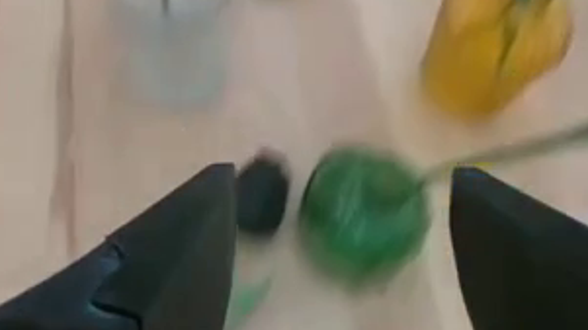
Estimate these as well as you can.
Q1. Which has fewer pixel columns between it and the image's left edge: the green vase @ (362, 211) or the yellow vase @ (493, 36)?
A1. the green vase

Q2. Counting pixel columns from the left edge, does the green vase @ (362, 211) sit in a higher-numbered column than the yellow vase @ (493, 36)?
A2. no

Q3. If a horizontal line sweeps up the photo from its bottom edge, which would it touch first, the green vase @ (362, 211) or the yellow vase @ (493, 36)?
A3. the green vase

